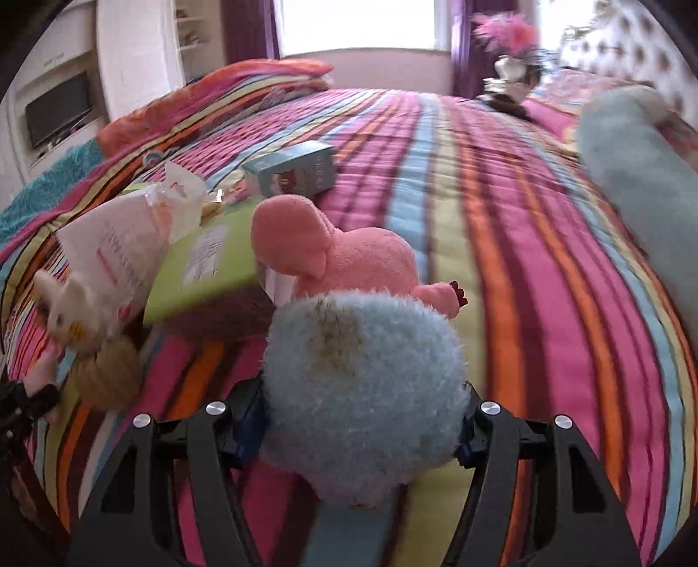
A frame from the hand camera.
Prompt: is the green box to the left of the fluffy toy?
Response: Yes, the green box is to the left of the fluffy toy.

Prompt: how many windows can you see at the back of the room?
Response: There is one window at the back.

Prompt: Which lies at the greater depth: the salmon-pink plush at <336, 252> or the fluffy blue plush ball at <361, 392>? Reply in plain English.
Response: Between the fluffy blue plush ball at <361, 392> and the salmon-pink plush at <336, 252>, the one that lies farther from the camera is the salmon-pink plush.

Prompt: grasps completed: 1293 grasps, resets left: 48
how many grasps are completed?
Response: 1293 grasps

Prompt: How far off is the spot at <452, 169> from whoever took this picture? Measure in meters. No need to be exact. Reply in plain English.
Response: In camera coordinates, the spot at <452, 169> has a depth of 0.31 meters.

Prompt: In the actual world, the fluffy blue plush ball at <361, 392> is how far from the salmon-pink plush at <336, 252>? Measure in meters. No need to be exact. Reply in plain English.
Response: Measured point to point, the fluffy blue plush ball at <361, 392> and the salmon-pink plush at <336, 252> are 0.05 meters apart.

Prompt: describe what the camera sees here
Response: A gripper is around a fluffy pale blue and pink plush toy over a bed with a colorful striped cover, with boxes and another soft toy to the left.

